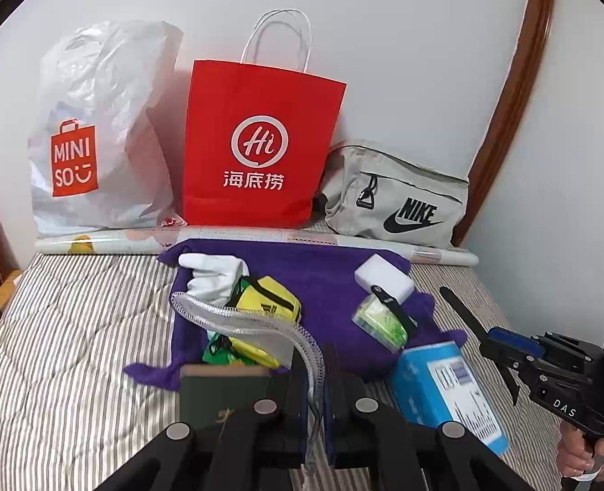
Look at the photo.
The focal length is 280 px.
(1) So is the point at (118, 133) further from the camera than 0.46 m, would you say? Write 1 for yes and 0 for no.
Solution: 0
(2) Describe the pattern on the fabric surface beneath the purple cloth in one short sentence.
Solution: The fabric is light-coloured with narrow dark stripes.
(3) How far does the white Miniso bag at (99, 136) lie from the point of view of this shot? Round it.
Solution: 0.27 m
(4) How far off is the point at (164, 425) from whoever took this picture? Round it.
Solution: 0.20 m
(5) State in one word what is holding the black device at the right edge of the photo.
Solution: Hand
(6) How far is the red paper bag at (258, 146) from where the picture was taken? Round it.
Solution: 0.41 m
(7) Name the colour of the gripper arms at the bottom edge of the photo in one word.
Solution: Black
